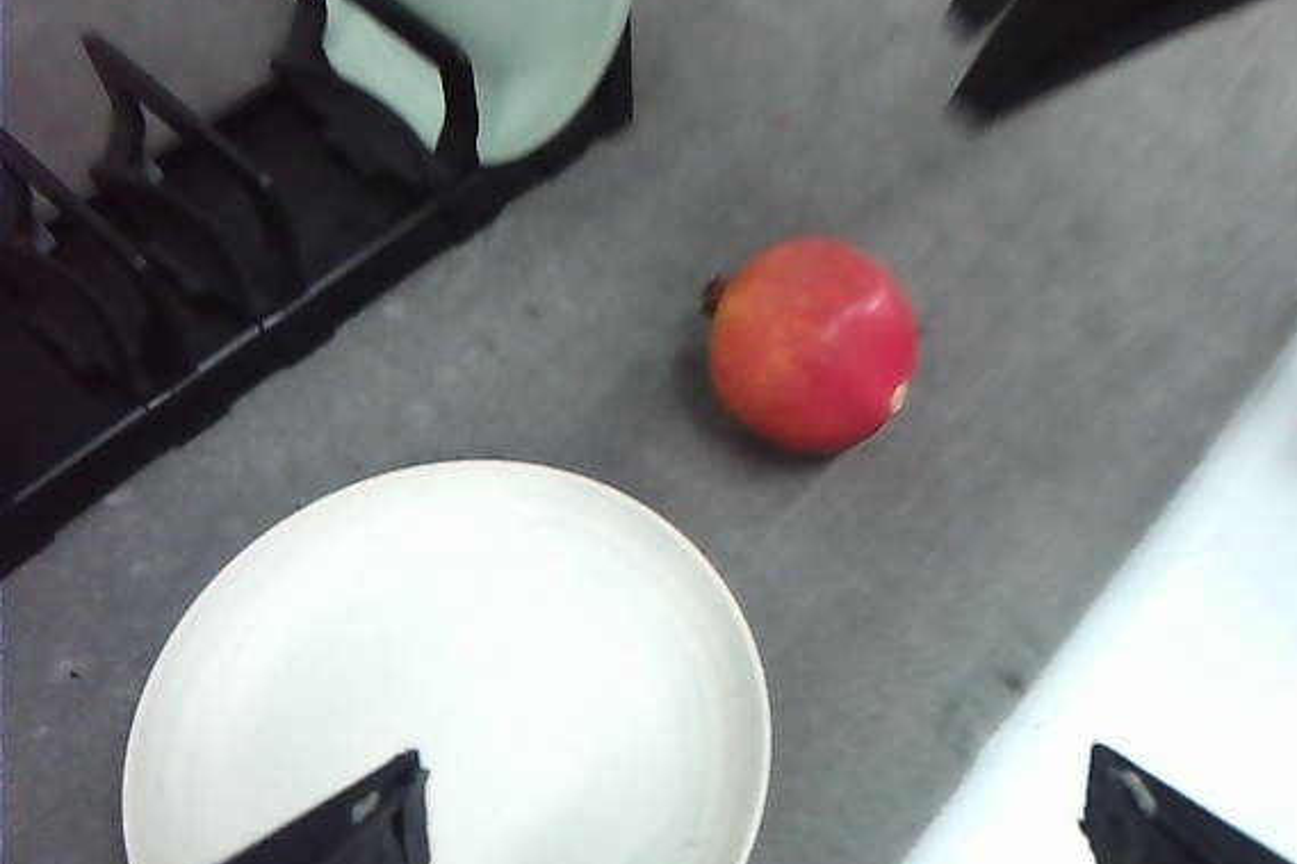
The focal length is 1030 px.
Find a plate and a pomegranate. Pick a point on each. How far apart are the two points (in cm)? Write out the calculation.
Plate: at (504, 618), depth ≈ 37.7 cm
Pomegranate: at (812, 340), depth ≈ 36.9 cm
Gap across the image ≈ 15.0 cm
Depth gap = 37.7 − 36.9 = 0.8 cm
Distance = √(gap across the image² + depth gap²) = √(15.0² + 0.8²) = 15.0 cm
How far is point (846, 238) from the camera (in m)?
0.480
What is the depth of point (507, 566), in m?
0.385
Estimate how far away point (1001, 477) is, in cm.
43.0
